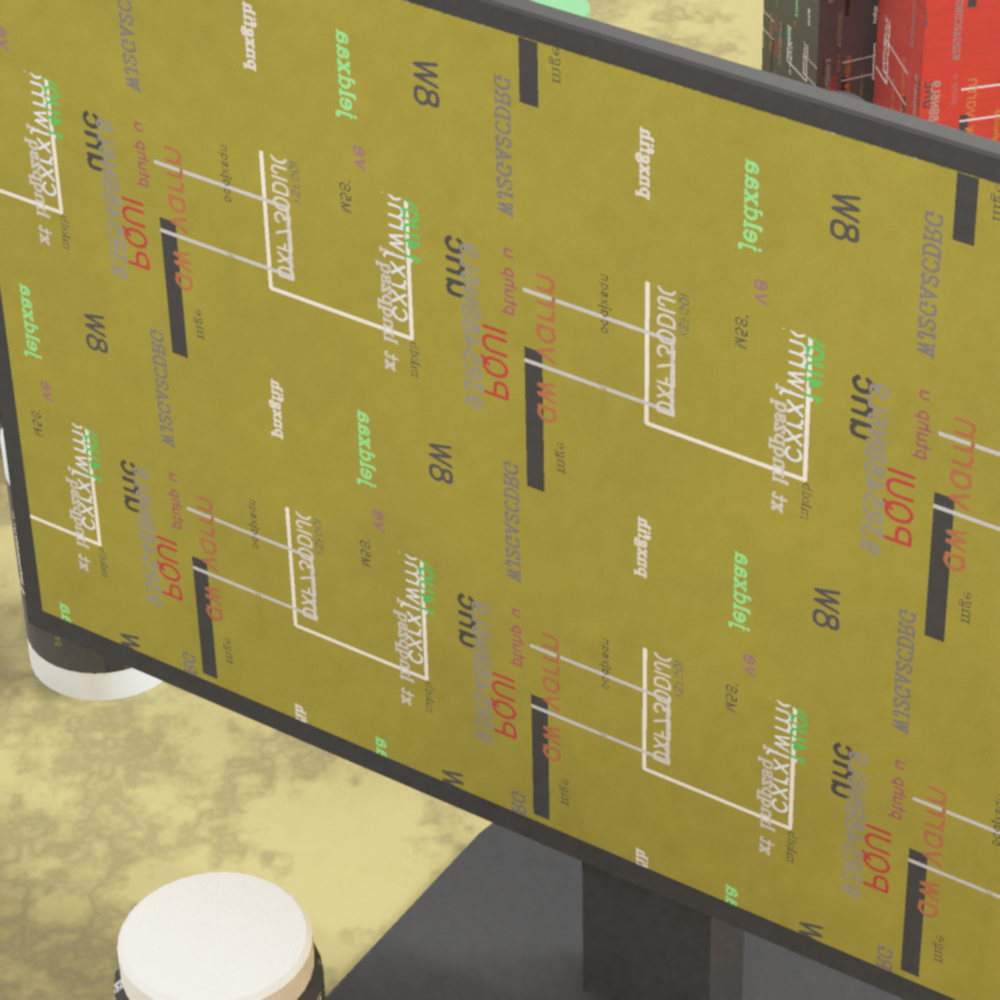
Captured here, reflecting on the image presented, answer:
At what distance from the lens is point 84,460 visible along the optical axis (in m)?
1.29

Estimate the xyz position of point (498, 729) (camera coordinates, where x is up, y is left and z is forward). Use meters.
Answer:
(-0.083, 0.001, 1.243)

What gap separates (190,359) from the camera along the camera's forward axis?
122.9 centimetres

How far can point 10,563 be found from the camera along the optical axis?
1.54 m

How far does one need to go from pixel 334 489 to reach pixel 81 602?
0.17m

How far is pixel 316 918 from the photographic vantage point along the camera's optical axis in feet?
4.47

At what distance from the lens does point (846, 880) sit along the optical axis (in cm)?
118.2

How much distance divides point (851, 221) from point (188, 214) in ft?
0.88

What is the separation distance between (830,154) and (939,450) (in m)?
0.10

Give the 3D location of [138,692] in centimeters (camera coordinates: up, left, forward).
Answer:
(-8.2, 15.4, 147.1)

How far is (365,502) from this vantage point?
47.92 inches

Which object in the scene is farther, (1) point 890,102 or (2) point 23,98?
(1) point 890,102

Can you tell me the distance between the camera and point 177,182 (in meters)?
1.18

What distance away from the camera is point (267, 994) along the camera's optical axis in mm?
1139

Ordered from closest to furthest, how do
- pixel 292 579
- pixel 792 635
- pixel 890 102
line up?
1. pixel 792 635
2. pixel 292 579
3. pixel 890 102

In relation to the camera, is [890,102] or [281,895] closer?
[281,895]

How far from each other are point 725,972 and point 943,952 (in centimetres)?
12.7

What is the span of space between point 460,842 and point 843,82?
490 mm

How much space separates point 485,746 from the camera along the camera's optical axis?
4.109ft

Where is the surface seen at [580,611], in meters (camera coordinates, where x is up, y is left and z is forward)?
(-0.038, -0.028, 1.185)

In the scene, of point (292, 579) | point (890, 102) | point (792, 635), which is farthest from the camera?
point (890, 102)

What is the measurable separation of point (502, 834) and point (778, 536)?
310 mm

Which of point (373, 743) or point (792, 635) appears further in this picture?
point (373, 743)
